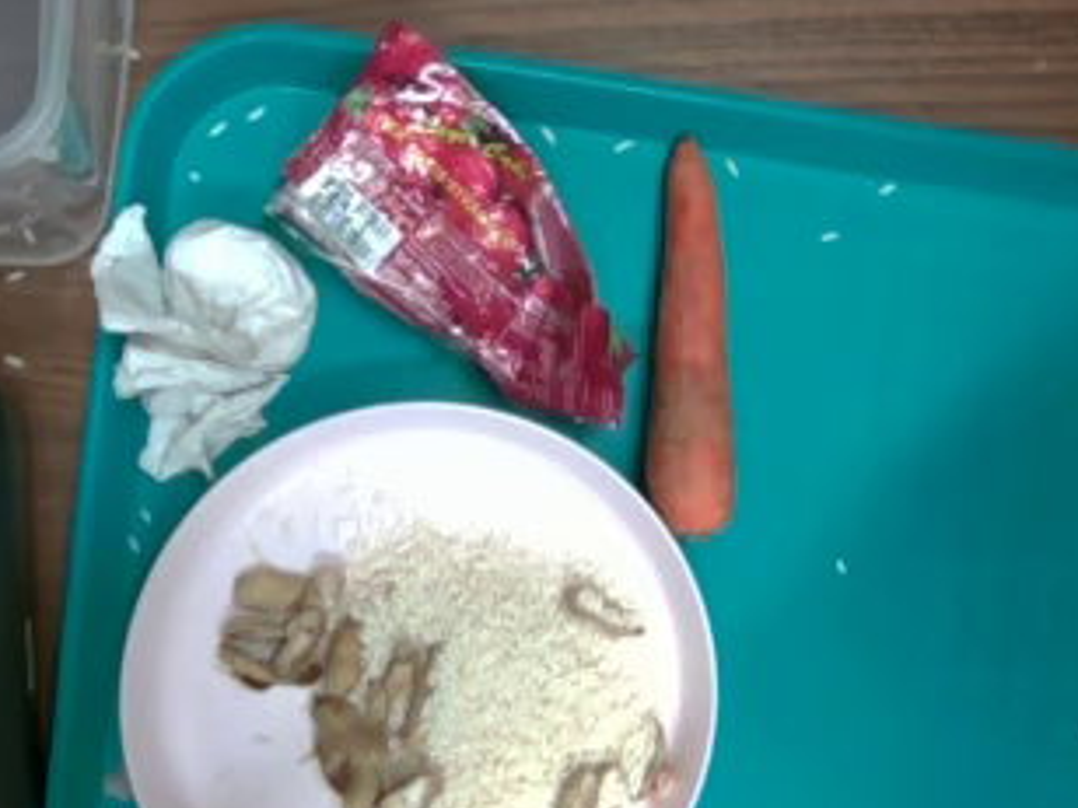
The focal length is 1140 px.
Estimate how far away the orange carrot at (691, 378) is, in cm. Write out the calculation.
True size: about 12.8 cm
Endpoints: (691, 141), (691, 533)
Size in pixels = 533 - 141 = 392 px
Depth = focal length * true size / size in pixels = 1140 * 12.8 / 392 = 37.2 cm
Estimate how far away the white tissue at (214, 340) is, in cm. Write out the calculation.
True size: about 6.5 cm
Endpoints: (189, 224), (236, 439)
Size in pixels = sqrt((236 - 189)^2 + (439 - 224)^2) = 220 px
Depth = focal length * true size / size in pixels = 1140 * 6.5 / 220 = 33.7 cm
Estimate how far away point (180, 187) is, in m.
0.362
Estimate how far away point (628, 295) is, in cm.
37.8
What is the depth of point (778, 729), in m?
0.387
